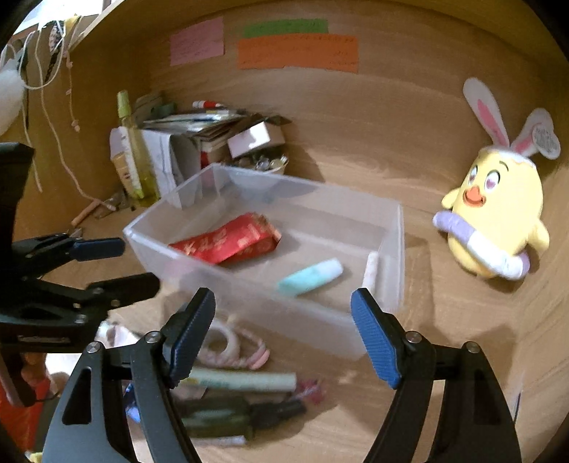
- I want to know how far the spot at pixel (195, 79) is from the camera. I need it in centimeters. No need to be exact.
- I'd say 36 cm.
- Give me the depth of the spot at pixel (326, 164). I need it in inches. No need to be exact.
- It's 15 in away.
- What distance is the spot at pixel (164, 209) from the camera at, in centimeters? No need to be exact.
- Approximately 23 cm.
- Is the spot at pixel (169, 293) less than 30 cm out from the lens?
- yes
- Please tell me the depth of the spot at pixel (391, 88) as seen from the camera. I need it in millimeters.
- It's 258 mm away.
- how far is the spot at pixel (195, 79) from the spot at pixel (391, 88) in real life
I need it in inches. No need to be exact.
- Roughly 15 in in a straight line.
